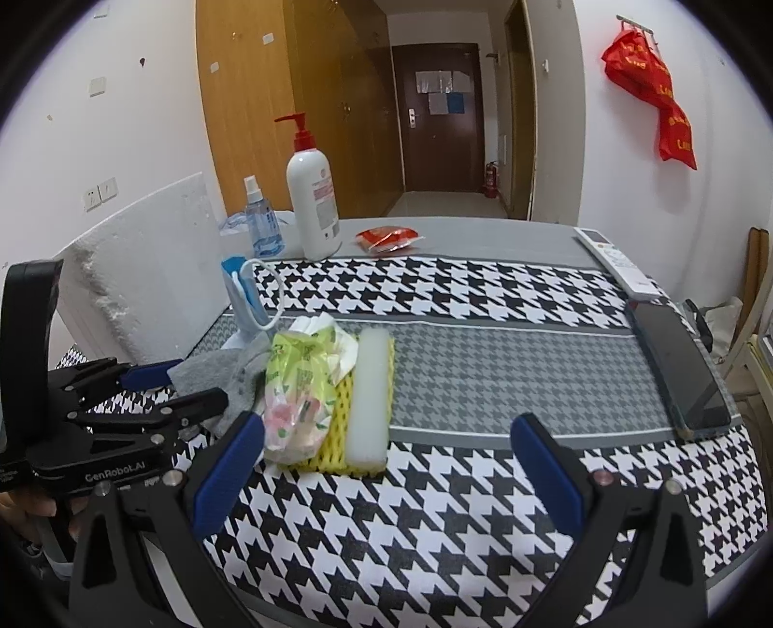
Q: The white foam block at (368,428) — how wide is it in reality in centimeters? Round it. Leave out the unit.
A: 2
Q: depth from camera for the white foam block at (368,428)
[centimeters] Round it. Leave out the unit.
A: 15
